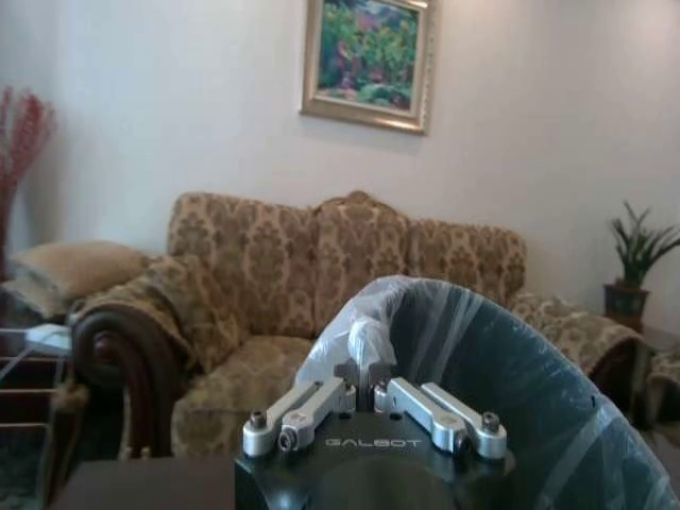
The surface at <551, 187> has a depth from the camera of 247.4 centimetres.
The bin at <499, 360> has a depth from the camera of 29.8 centimetres.
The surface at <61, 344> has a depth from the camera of 122.9 centimetres.
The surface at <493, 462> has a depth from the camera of 13.8 centimetres.
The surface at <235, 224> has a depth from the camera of 178.5 centimetres.
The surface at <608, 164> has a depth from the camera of 255.3 centimetres.
